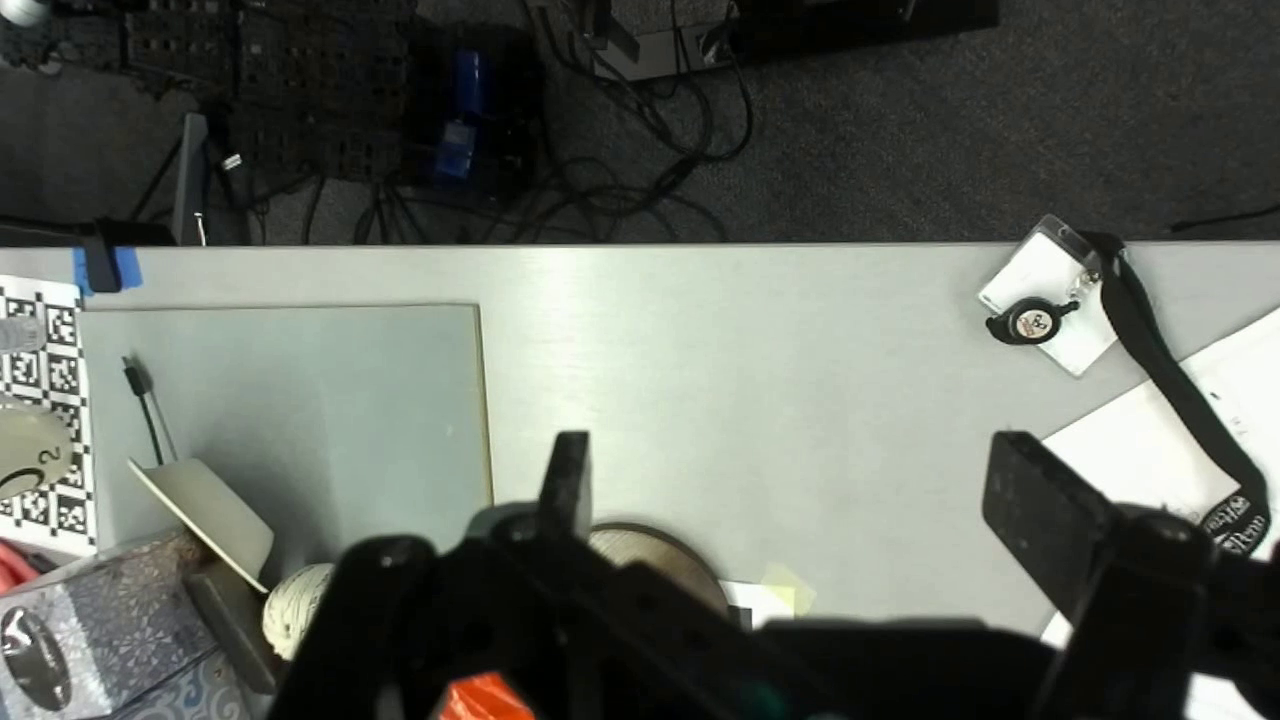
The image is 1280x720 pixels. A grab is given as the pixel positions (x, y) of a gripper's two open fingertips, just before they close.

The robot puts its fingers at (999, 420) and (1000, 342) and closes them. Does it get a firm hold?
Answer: No

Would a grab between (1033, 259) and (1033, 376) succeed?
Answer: Yes

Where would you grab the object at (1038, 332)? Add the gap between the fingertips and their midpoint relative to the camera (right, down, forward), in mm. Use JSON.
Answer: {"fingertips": [[1030, 357], [1031, 279]], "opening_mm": 52, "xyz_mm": [254, -28, 480]}

